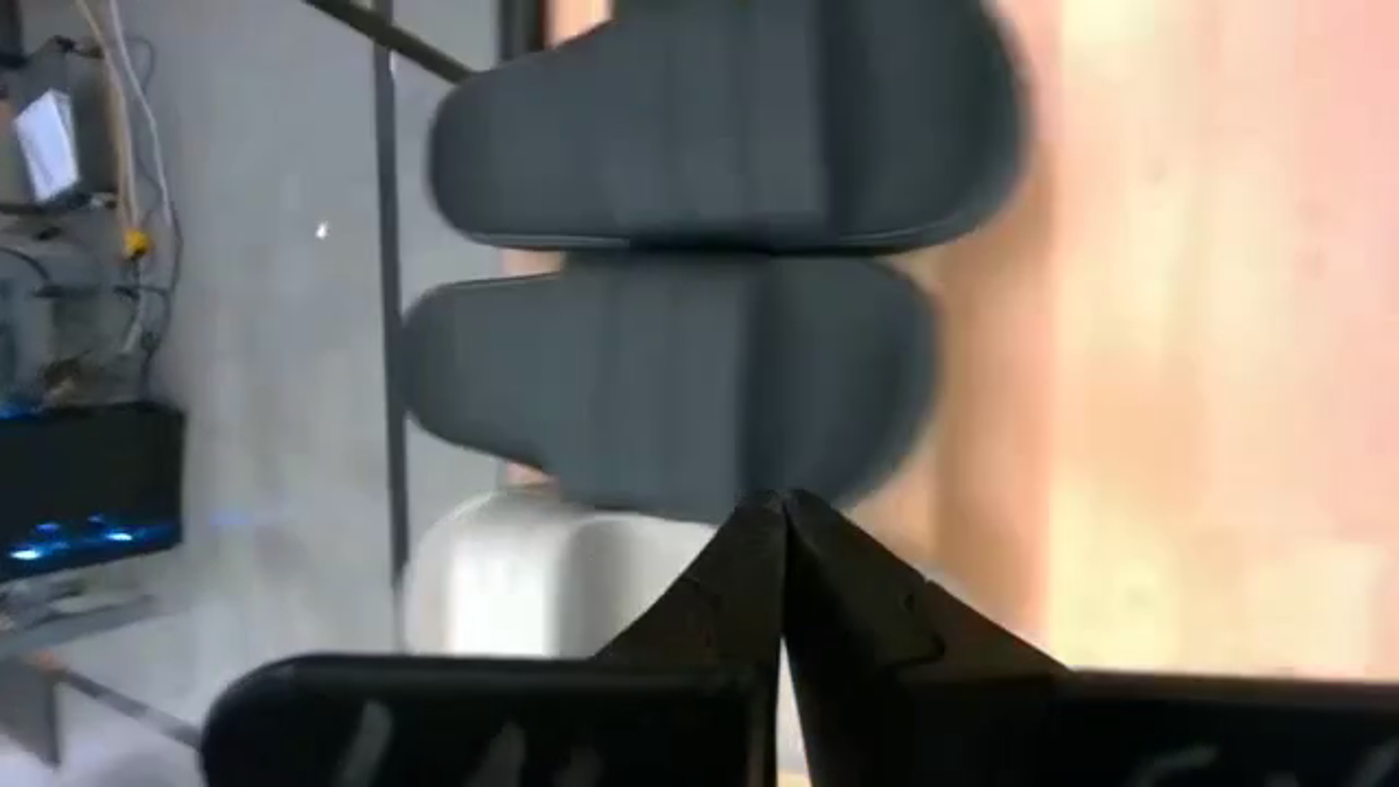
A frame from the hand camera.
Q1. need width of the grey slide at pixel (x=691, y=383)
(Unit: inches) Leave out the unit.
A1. 3.4

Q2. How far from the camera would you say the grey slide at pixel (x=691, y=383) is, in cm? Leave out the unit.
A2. 22.3

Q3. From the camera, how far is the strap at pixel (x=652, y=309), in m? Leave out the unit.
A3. 0.226

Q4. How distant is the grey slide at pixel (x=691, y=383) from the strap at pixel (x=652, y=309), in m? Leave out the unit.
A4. 0.027

